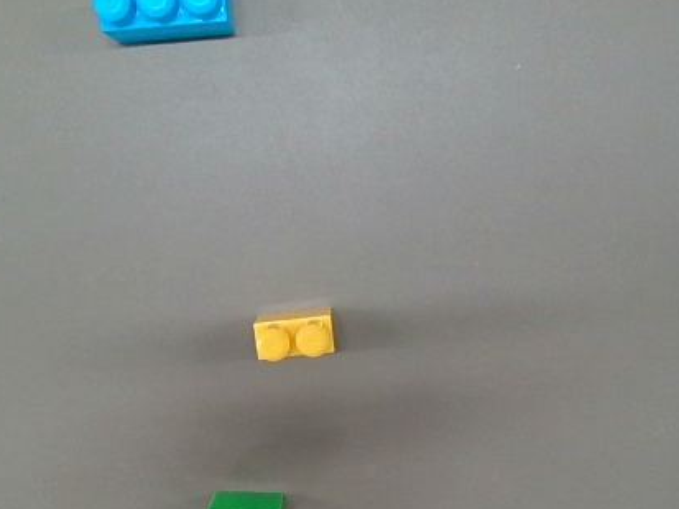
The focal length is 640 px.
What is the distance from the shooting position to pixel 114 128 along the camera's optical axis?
1.718ft

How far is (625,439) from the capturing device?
56.0 centimetres

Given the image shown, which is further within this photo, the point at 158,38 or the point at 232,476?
the point at 232,476

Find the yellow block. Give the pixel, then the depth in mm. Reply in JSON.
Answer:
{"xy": [296, 337], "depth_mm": 511}

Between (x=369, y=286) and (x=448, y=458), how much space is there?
0.173 meters

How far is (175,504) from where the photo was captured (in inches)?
22.05

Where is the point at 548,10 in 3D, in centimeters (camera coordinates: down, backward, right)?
(-19.0, -52.1, 16.4)

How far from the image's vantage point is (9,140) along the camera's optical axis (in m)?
0.523

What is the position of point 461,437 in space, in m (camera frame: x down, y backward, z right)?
(0.163, -0.557, 0.108)

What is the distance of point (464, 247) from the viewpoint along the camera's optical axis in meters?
0.539

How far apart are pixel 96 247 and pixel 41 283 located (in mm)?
58

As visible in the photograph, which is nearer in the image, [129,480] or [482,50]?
[482,50]

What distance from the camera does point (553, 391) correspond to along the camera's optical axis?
55.4 cm

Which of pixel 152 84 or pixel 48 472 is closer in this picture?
pixel 152 84

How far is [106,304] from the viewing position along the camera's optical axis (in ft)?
1.768

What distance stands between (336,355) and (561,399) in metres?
0.203

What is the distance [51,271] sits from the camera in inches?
21.06

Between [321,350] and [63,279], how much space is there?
0.755 feet

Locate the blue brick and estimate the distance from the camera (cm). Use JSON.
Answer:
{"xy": [163, 10], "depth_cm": 46.7}
